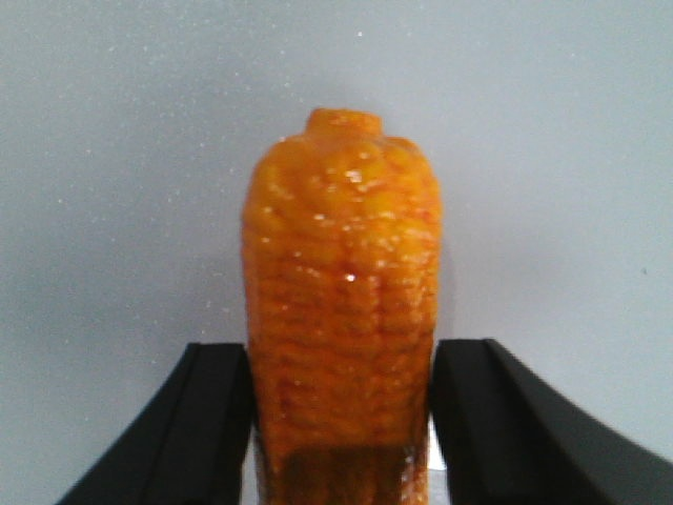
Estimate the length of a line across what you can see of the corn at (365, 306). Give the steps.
Physical size ≈ 3.9 cm
Endpoints: (246, 306), (436, 306)
Size in the image = 436 - 246 = 190 px
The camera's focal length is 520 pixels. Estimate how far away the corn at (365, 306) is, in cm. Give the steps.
Depth = focal length · physical size / size in the image = 520 · 3.9 / 190 = 10.7 cm
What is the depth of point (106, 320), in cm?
14.4
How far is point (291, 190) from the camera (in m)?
0.102
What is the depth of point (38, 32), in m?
0.139
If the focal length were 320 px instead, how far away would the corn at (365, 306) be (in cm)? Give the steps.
Depth = focal length · physical size / size in the image = 320 · 3.9 / 190 = 6.6 cm
